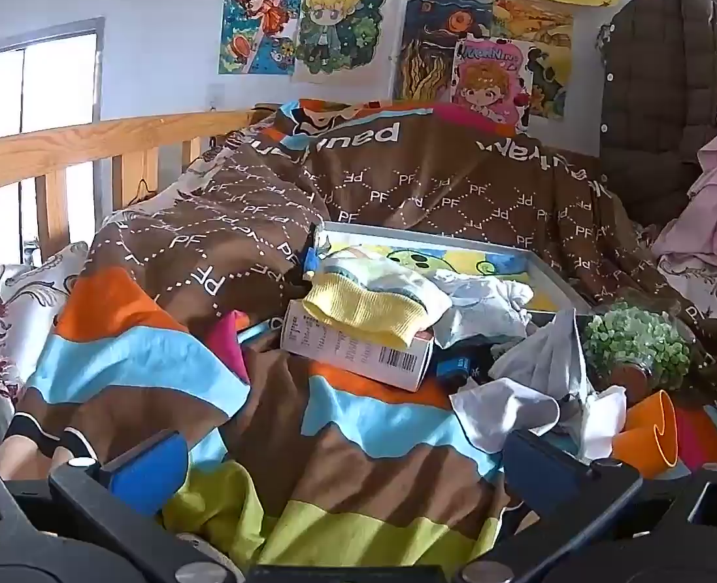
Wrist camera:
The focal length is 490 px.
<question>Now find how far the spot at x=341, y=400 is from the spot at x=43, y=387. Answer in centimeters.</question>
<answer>22.9</answer>
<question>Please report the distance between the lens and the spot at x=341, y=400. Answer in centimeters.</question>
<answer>36.7</answer>
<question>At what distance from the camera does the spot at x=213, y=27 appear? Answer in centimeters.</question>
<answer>137.9</answer>
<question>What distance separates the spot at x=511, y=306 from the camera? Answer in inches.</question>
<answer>17.9</answer>
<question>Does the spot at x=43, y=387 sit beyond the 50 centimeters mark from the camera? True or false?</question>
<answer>false</answer>
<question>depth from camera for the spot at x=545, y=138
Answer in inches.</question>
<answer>54.4</answer>
